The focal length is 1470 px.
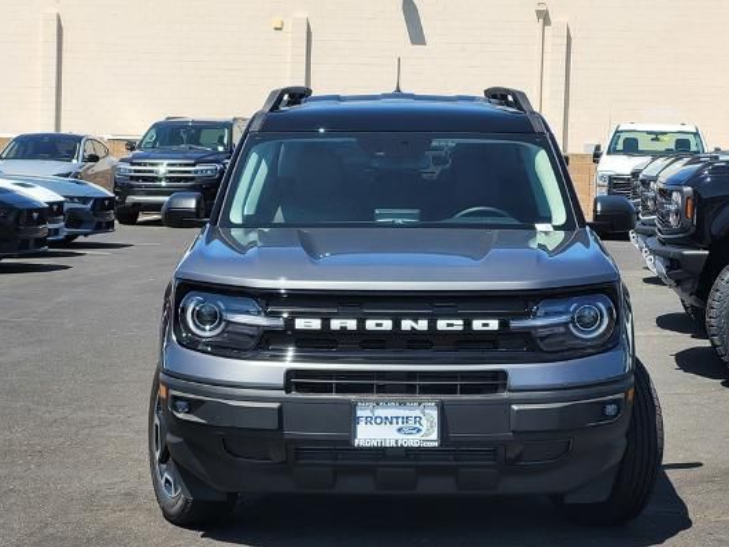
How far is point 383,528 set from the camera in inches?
239

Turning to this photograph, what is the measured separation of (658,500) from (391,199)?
5.93 feet

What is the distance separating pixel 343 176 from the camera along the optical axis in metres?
6.77

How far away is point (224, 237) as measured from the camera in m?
6.20

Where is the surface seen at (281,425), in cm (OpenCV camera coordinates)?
(-30, 55, 531)

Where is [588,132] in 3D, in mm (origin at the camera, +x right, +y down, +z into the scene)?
(6057, -3821, 39642)

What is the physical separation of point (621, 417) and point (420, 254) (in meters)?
1.00

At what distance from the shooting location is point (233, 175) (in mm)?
6778

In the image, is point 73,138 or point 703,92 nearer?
point 73,138

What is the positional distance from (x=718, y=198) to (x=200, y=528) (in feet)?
16.8

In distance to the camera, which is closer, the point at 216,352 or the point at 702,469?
the point at 216,352

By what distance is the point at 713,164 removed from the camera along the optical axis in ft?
33.0

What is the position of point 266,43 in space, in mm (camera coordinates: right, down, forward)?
(-2694, -6313, 40262)

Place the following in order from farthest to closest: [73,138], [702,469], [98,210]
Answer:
[73,138], [98,210], [702,469]

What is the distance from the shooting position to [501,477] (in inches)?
212

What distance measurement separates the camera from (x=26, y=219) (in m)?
16.9

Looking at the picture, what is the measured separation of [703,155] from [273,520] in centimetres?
625

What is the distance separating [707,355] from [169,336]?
6.44 m

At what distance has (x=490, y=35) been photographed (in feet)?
130

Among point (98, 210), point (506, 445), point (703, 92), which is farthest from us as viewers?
point (703, 92)

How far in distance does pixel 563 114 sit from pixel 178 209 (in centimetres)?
3277

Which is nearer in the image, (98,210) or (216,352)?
(216,352)

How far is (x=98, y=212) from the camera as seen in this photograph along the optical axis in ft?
65.1
